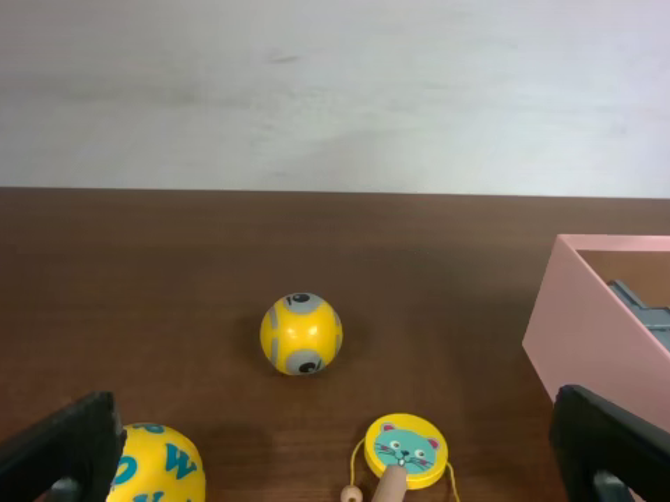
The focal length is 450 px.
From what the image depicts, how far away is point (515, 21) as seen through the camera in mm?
529

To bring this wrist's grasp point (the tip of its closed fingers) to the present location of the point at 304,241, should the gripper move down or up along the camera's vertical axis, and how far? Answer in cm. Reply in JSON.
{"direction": "up", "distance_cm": 4.4}

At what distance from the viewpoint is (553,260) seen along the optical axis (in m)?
0.318

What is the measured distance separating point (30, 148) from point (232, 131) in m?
0.262

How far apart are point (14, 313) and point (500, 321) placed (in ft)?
1.362

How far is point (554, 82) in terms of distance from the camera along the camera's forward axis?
56.4cm

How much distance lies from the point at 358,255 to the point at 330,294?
76 millimetres

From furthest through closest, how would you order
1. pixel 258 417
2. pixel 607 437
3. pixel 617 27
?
pixel 617 27 → pixel 258 417 → pixel 607 437

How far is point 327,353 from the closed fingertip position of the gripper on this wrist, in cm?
21.6

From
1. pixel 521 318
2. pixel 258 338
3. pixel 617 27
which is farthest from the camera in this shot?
pixel 617 27

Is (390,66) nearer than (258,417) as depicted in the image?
No

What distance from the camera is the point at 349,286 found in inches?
16.92

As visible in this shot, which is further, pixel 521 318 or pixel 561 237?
pixel 521 318

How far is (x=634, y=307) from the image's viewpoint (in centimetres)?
28.9

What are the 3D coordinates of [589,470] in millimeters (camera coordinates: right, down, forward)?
(47, 41, 83)

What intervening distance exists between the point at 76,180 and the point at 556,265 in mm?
588

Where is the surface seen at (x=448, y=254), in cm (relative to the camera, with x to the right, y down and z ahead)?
(12.2, 0.4, 48.7)

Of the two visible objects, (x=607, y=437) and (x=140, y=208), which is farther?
(x=140, y=208)

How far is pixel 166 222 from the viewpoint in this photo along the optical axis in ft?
1.746

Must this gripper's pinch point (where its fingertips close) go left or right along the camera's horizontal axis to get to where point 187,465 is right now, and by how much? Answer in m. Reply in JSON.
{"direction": "left", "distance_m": 0.068}

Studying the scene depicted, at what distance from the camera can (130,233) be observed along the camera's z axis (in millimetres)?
506

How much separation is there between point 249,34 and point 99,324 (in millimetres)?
361

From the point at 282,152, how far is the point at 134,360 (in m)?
0.343

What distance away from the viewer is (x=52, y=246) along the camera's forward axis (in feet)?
1.566

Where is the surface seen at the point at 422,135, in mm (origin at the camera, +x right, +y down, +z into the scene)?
(114, -150, 590)

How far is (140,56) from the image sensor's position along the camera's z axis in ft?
1.752

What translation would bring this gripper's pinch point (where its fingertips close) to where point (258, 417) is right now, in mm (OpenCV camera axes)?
(-50, 76, 202)
